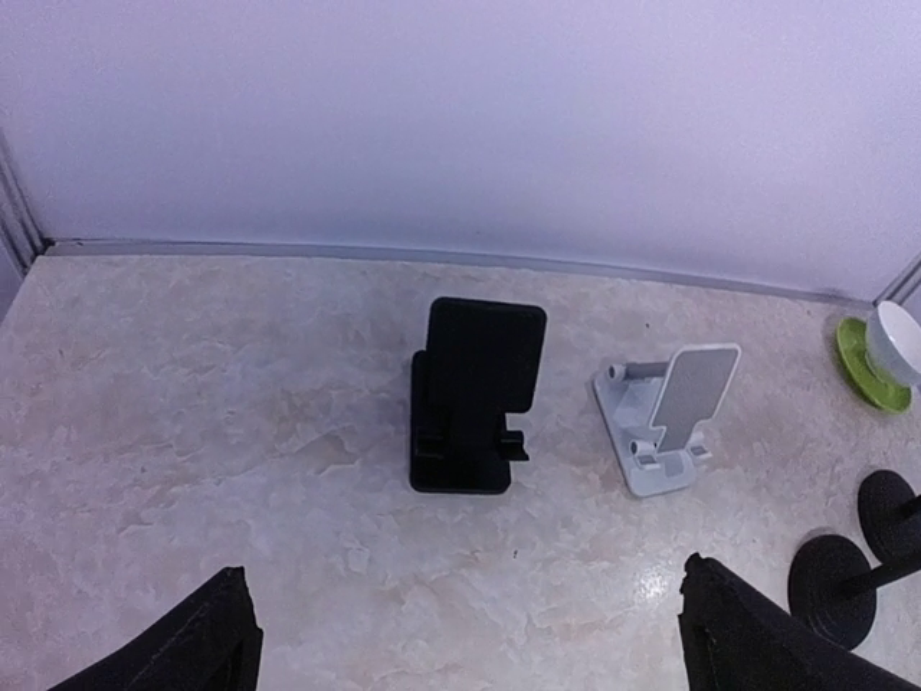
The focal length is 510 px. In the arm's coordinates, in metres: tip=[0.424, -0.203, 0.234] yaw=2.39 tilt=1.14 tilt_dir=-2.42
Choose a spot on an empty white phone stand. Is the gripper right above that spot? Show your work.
Empty white phone stand: pixel (668, 415)
Where the gripper would land: (391, 658)
Error right in the picture: about 0.178 m
Error up in the picture: about 0.150 m
Picture right, in the arm's axes = (cos(yaw), sin(yaw)) = (cos(2.39), sin(2.39)) = (-0.731, 0.683)
Picture up, in the arm's axes = (-sin(yaw), cos(yaw)) = (-0.683, -0.731)
Move = error right * picture right + error up * picture up = 0.178 * (-0.731, 0.683) + 0.150 * (-0.683, -0.731) = (-0.233, 0.012) m
Target = tip + move = (0.424, -0.203) + (-0.233, 0.012) = (0.191, -0.191) m
Length of the move = sqrt((-0.233)^2 + 0.012^2) = 0.233 m
Lined up (within 0.02 m)? 0.233 >= 0.02, so no
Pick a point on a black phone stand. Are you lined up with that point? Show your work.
Black phone stand: pixel (472, 392)
Where the gripper would land: (391, 658)
Error right in the picture: about 0.035 m
Error up in the picture: about 0.147 m
Picture right, in the arm's axes = (cos(yaw), sin(yaw)) = (cos(2.39), sin(2.39)) = (-0.731, 0.683)
Picture up, in the arm's axes = (-sin(yaw), cos(yaw)) = (-0.683, -0.731)
Move = error right * picture right + error up * picture up = 0.035 * (-0.731, 0.683) + 0.147 * (-0.683, -0.731) = (-0.126, -0.084) m
Target = tip + move = (0.424, -0.203) + (-0.126, -0.084) = (0.298, -0.287) m
Length of the move = sqrt((-0.126)^2 + (-0.084)^2) = 0.151 m
Lined up (within 0.02 m)? 0.151 >= 0.02, so no
